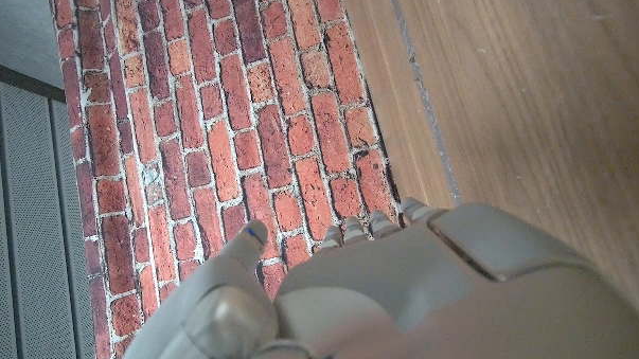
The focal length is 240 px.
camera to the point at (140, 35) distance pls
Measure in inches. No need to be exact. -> about 26 inches
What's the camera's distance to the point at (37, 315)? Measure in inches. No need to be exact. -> about 41 inches
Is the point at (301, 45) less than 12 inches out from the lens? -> nope
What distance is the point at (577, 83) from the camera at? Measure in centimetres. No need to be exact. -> about 11 centimetres
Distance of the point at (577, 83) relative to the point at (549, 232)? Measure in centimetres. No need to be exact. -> about 8 centimetres
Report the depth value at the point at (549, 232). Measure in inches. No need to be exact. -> about 6 inches
